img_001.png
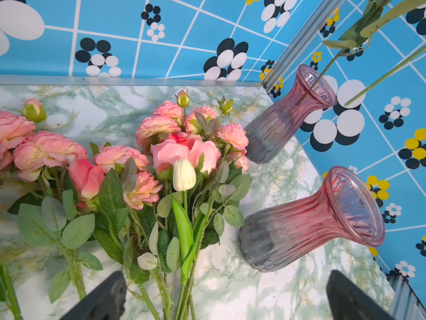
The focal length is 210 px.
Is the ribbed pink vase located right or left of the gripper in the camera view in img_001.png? right
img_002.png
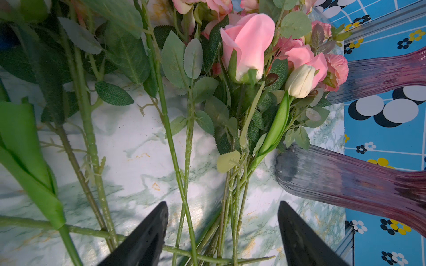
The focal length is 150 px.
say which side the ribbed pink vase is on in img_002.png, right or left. right
